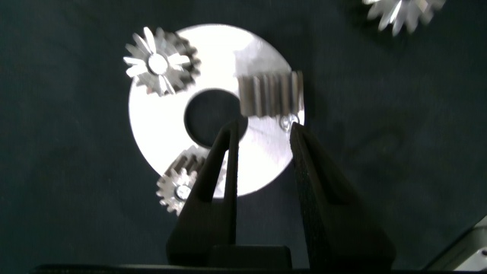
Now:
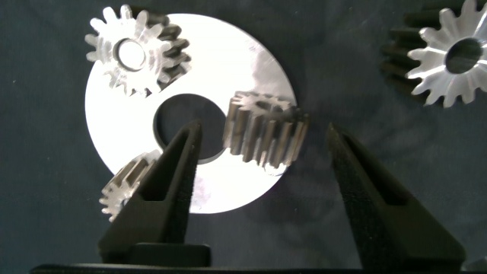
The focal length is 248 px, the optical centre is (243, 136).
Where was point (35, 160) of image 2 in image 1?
[99, 184]
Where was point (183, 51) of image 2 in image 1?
[194, 56]
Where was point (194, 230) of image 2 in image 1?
[240, 215]
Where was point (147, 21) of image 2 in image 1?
[164, 35]
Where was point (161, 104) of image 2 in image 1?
[187, 105]
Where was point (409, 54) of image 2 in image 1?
[363, 1]
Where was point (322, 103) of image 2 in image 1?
[314, 67]
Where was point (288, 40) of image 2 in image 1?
[270, 25]
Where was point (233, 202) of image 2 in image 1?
[263, 177]
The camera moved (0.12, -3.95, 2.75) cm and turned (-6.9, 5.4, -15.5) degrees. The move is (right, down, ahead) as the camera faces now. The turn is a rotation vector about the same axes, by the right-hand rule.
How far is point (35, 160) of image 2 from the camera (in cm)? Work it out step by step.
Match in image 1: (99, 184)
Lens distortion: small
Corrected for the turn = (99, 184) rotated by (6.9, -5.4, 15.5) degrees = (63, 110)
Parallax in y = 110 - 160 = -50 px
Pixels from centre = 110 - 136 = -26 px
Depth = (focal length · move down - pixels from centre · move ahead) / parallax = (248 · (-3.95) - (-26) · 2.75) / (-50) = (-979.6 - (-71.5)) / (-50) = -908.1 / (-50) = 18.2 cm
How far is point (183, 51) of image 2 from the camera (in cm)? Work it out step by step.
Match in image 1: (194, 56)
Lens distortion: small
Corrected for the turn = (194, 56) rotated by (6.9, -5.4, 15.5) degrees = (196, 5)
Parallax in y = 5 - 51 = -46 px
Pixels from centre = 5 - 136 = -131 px
Depth = (focal length · move down - pixels from centre · move ahead) / parallax = (248 · (-3.95) - (-131) · 2.75) / (-46) = (-979.6 - (-360.25)) / (-46) = -619.35 / (-46) = 13.5 cm
